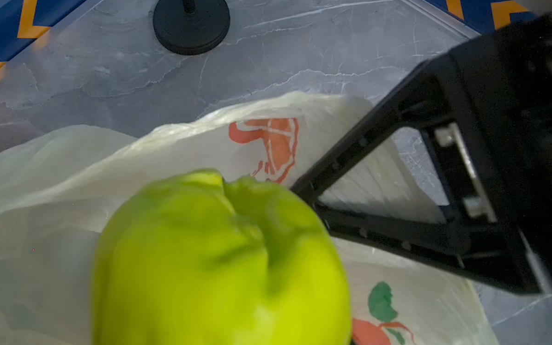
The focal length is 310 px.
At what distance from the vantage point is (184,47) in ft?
1.377

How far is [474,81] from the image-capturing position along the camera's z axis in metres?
0.092

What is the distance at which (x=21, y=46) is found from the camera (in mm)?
408

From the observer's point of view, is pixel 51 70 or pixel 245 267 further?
pixel 51 70

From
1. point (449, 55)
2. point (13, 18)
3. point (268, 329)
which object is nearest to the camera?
point (268, 329)

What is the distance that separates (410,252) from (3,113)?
49.9 centimetres

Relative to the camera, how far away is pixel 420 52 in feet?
1.575

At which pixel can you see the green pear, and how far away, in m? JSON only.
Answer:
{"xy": [219, 292], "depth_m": 0.060}

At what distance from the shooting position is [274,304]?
6.4cm

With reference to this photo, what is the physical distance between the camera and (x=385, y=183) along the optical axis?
127 mm

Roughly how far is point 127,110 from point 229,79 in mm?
149

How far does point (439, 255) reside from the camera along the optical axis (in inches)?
4.45

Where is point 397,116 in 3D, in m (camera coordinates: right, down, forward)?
(0.039, -0.018, 0.109)

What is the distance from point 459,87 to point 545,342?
16.43 inches

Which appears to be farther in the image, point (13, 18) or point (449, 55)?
point (13, 18)

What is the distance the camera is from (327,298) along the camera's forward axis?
0.235ft

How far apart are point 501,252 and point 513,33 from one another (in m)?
0.056

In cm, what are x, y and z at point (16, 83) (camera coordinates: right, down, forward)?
(-37.1, -11.7, 38.1)
